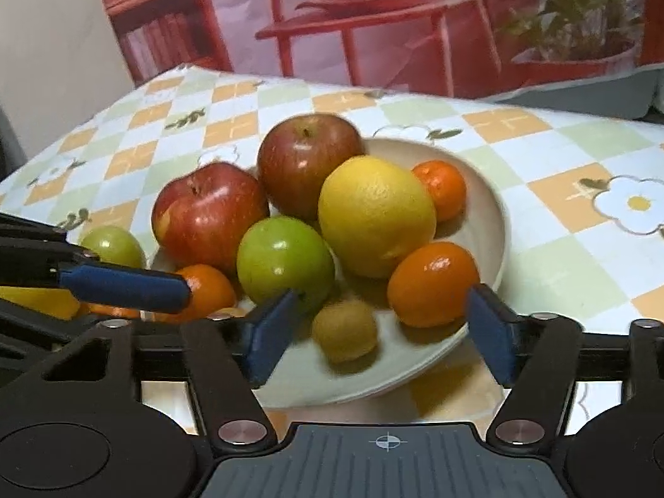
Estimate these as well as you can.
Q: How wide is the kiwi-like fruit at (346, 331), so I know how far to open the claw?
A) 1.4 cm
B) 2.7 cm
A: B
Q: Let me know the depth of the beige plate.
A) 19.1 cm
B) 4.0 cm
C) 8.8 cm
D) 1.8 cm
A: A
